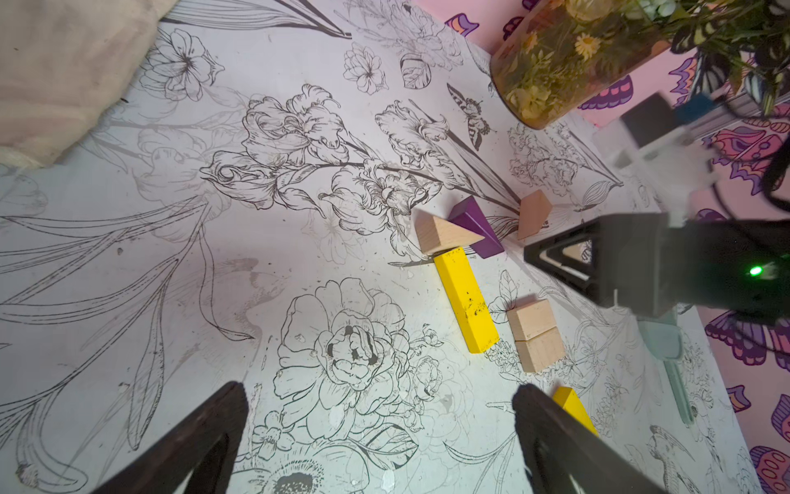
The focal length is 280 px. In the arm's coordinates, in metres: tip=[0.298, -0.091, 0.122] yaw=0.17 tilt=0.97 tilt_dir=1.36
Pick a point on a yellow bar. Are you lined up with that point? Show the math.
Yellow bar: pixel (465, 300)
Going straight down, the gripper lands at: (303, 383)
Gap right in the image ≈ 0.139 m
Gap up in the image ≈ 0.061 m
Image right, in the arm's axes = (cos(yaw), sin(yaw)) = (cos(0.17), sin(0.17)) = (0.986, 0.169)
Image up, in the arm's axes = (-sin(yaw), cos(yaw)) = (-0.169, 0.986)
Move = gap right · image right + gap up · image up = 0.139 · (0.986, 0.169) + 0.061 · (-0.169, 0.986) = (0.127, 0.084) m
Goal = tip + move = (0.298, -0.091) + (0.127, 0.084) = (0.425, -0.007) m
Length of the move = √(0.127² + 0.084²) = 0.152 m
Lined up (within 0.02 m)? 0.152 ≥ 0.02, so no
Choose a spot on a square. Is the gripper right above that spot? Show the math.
Square: pixel (534, 334)
Going straight down, the gripper lands at: (303, 383)
Gap right in the image ≈ 0.232 m
Gap up in the image ≈ 0.037 m
Image right, in the arm's axes = (cos(yaw), sin(yaw)) = (cos(0.17), sin(0.17)) = (0.986, 0.169)
Image up, in the arm's axes = (-sin(yaw), cos(yaw)) = (-0.169, 0.986)
Move = gap right · image right + gap up · image up = 0.232 · (0.986, 0.169) + 0.037 · (-0.169, 0.986) = (0.222, 0.076) m
Goal = tip + move = (0.298, -0.091) + (0.222, 0.076) = (0.520, -0.015) m
Length of the move = √(0.222² + 0.076²) = 0.235 m
Lined up (within 0.02 m)? 0.235 ≥ 0.02, so no
